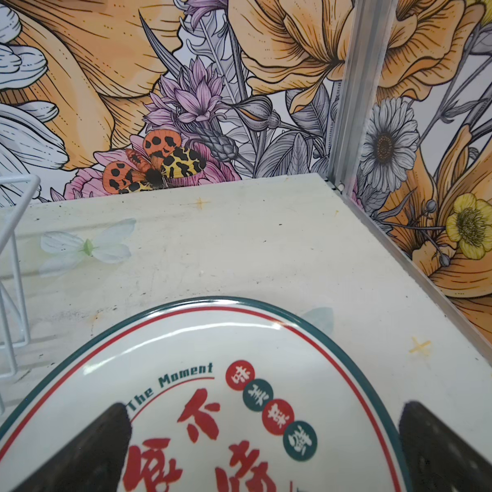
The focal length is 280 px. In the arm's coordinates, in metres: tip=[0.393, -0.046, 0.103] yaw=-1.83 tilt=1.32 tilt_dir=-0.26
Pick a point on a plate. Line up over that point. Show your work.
Plate: pixel (255, 408)
Going straight down, the gripper lands at: (260, 476)
Offset right in the image: about -0.004 m
Offset up in the image: about 0.030 m
Image right, in the arm's axes = (cos(yaw), sin(yaw)) = (cos(-1.83), sin(-1.83)) = (-0.256, -0.967)
Image up, in the arm's axes = (-sin(yaw), cos(yaw)) = (0.967, -0.256)
Move = offset right * image right + offset up * image up = -0.004 * (-0.256, -0.967) + 0.030 * (0.967, -0.256) = (0.030, -0.004) m
Target = tip + move = (0.393, -0.046) + (0.030, -0.004) = (0.423, -0.050) m
Length of the move = sqrt(0.030^2 + (-0.004)^2) = 0.030 m
Lined up to begin with (within 0.02 m)? 0.030 >= 0.02, so no
